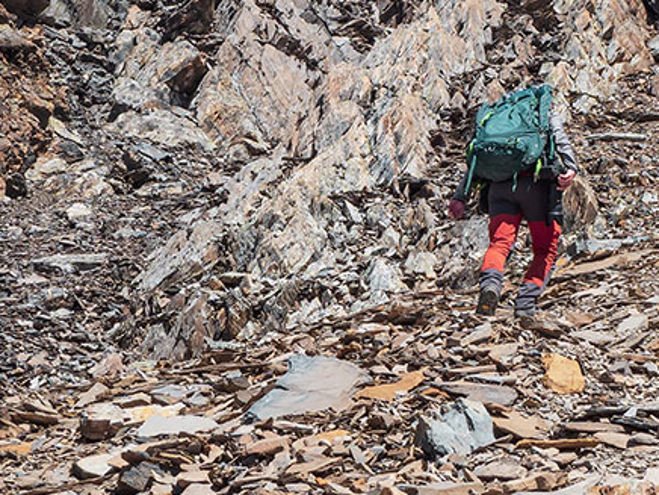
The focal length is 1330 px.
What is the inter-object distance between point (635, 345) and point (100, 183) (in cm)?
1449

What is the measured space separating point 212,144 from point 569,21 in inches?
321

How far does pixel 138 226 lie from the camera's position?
20.9 meters

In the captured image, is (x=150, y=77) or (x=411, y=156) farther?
(x=150, y=77)

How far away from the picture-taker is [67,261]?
18.7 metres

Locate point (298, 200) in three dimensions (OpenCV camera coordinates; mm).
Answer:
(-364, -565, 16019)

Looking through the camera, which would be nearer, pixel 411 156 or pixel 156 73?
pixel 411 156

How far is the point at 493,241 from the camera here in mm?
12403

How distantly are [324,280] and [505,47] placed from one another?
317 inches

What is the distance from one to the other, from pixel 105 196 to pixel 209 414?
42.4 feet

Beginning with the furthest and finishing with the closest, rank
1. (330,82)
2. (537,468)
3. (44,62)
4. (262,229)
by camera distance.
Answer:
(44,62) > (330,82) > (262,229) > (537,468)

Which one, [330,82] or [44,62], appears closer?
[330,82]

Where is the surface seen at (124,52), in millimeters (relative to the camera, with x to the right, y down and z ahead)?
(-4530, -4337, 29794)

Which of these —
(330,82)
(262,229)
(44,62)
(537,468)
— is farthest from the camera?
(44,62)

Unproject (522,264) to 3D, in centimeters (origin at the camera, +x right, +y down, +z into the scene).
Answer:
(199, 17, 1369)

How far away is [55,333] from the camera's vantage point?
50.5 ft

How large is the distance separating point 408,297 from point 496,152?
6.60ft

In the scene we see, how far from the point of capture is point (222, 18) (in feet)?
99.7

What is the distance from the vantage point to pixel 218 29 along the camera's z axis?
30164 mm

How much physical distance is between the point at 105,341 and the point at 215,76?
13.8 metres

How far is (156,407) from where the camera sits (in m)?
10.9

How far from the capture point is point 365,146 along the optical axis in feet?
57.5

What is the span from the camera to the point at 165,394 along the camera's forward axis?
1131 centimetres
